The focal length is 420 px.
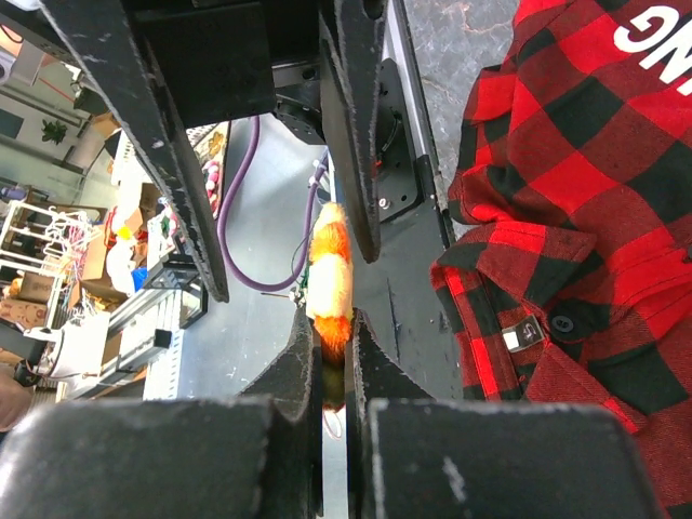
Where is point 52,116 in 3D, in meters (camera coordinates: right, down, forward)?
(-3.399, -1.683, 4.870)

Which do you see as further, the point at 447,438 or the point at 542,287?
the point at 542,287

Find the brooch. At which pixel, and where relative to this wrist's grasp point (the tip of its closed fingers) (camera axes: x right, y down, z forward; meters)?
(329, 277), offset (-0.002, -0.016, -0.023)

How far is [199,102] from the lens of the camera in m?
0.163

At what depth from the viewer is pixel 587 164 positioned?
0.899 feet

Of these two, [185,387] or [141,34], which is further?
[185,387]

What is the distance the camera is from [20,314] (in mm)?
3042

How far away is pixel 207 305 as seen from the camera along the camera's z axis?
617 millimetres

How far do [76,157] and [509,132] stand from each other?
5.906 metres

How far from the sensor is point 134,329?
788mm

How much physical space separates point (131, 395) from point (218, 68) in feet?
2.581

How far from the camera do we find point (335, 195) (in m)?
0.477

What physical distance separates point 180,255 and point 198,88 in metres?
0.501

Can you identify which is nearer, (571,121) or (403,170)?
(571,121)

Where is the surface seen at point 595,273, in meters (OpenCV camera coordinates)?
(0.155, 0.008, 0.259)

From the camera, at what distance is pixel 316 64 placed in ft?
0.568

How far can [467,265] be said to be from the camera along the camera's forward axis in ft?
0.936

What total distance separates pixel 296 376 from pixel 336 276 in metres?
0.044
